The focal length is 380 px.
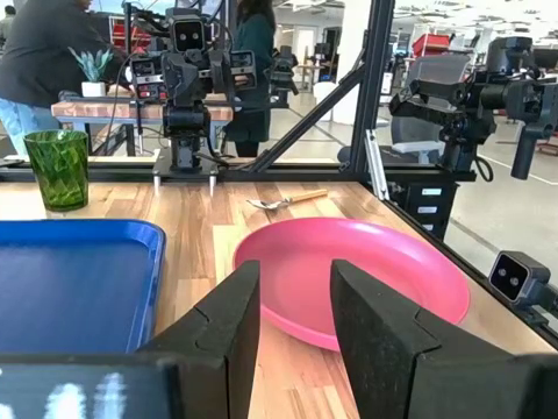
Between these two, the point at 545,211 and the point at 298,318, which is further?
the point at 545,211

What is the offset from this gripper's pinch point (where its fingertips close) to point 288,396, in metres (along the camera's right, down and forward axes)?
(0.001, 0.126, 0.183)

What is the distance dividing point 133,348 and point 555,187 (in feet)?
16.116

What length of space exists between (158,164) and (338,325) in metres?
0.727

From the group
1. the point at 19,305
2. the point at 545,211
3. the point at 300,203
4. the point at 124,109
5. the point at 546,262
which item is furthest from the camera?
the point at 545,211

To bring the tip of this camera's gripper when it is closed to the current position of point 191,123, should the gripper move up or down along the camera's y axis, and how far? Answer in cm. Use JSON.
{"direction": "up", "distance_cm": 18.1}

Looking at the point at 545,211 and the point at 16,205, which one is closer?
the point at 16,205

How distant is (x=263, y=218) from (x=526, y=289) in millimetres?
362

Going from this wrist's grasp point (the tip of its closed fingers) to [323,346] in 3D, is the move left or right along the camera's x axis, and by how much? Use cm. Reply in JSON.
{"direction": "right", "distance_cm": 3.2}

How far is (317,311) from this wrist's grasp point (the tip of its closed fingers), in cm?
29.9

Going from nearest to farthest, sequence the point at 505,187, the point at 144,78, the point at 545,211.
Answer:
the point at 144,78 < the point at 545,211 < the point at 505,187

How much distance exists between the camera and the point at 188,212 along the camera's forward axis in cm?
61.3

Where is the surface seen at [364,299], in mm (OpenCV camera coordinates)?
(18, 19, 80)

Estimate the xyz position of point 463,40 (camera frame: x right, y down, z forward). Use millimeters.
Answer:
(2256, -2074, 4681)

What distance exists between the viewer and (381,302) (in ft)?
0.260

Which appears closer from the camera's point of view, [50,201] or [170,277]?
[170,277]

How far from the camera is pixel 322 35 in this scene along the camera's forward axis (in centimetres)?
475.5

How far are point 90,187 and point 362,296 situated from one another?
70.9 cm

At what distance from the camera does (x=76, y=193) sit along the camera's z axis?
23.40 inches

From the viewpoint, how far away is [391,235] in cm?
50.2

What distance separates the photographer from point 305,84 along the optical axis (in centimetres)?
483.3

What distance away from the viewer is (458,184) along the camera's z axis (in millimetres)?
869

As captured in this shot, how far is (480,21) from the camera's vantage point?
4626mm

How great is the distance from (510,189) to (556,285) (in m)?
1.956

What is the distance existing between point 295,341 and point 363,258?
7.30 inches

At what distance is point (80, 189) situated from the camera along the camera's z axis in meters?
0.600

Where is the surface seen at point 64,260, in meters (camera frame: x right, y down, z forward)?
(-0.261, 0.062, 0.446)
